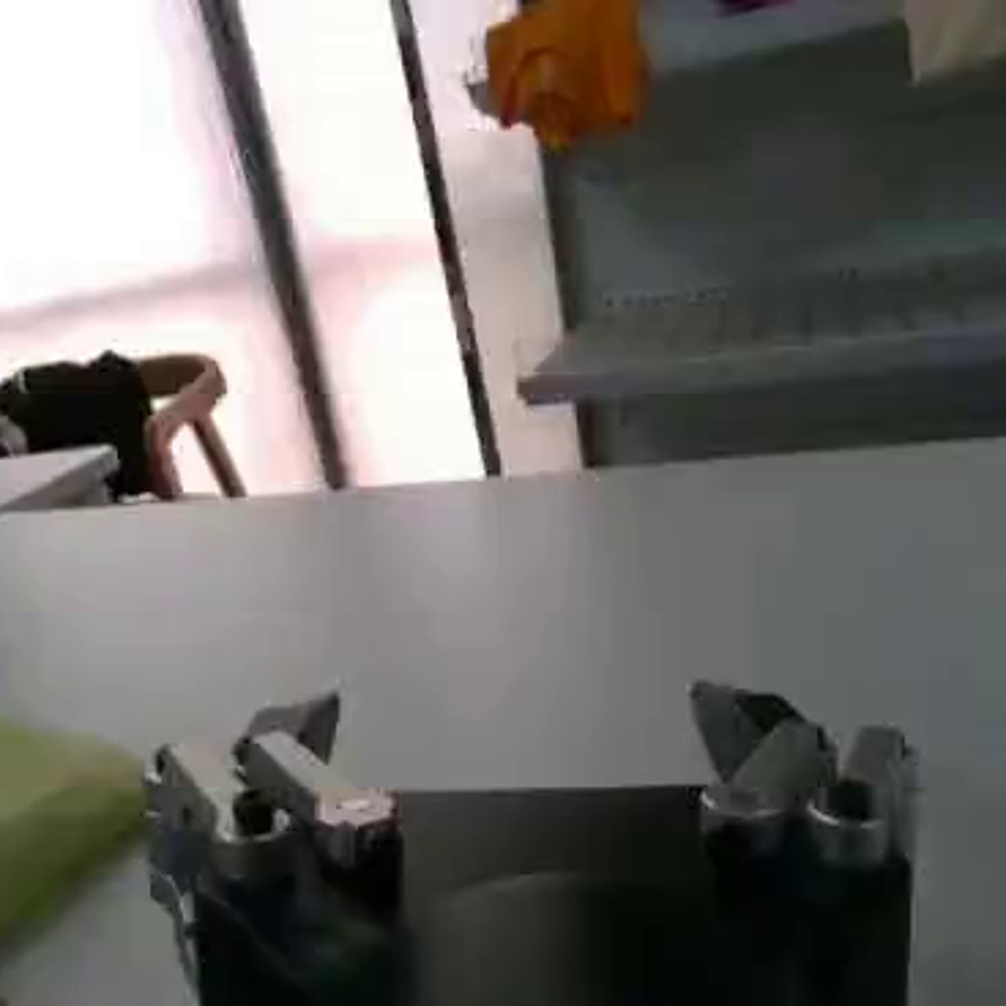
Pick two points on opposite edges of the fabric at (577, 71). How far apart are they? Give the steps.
Actual size: about 18.4 cm
Opposite edges: (489, 82), (647, 64)
Size in pixels = sqrt((647 - 489)^2 + (82 - 64)^2) = 159 px
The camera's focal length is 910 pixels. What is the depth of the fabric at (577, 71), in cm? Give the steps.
Distance = focal length * actual size / size in pixels = 910 * 18.4 / 159 = 105.3 cm
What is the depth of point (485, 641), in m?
0.430
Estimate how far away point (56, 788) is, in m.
0.337
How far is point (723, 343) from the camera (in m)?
1.141
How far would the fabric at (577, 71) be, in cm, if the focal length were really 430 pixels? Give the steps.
Distance = focal length * actual size / size in pixels = 430 * 18.4 / 159 = 49.8 cm
